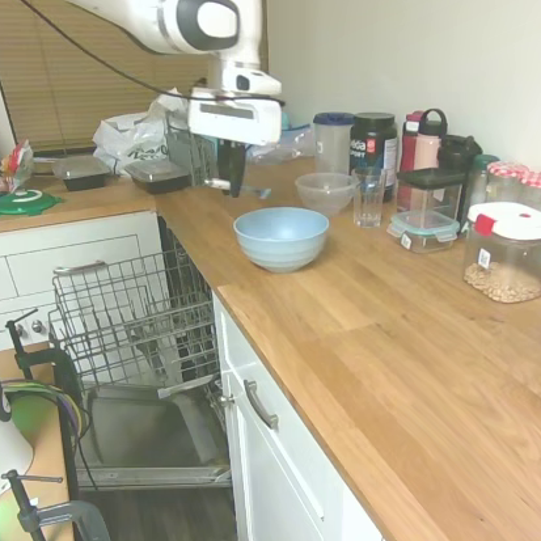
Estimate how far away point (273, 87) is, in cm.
82.6
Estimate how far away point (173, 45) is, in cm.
77.9
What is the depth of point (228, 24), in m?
0.766
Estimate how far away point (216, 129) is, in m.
0.901
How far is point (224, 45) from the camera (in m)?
0.782
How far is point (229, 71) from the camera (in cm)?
82.1
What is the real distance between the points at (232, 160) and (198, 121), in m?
0.105
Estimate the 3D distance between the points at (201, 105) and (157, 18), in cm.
17.5
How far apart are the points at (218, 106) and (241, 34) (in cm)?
12.8
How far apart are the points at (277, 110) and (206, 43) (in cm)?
14.5
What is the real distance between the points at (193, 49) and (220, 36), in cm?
4.6
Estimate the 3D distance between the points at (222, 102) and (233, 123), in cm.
4.5
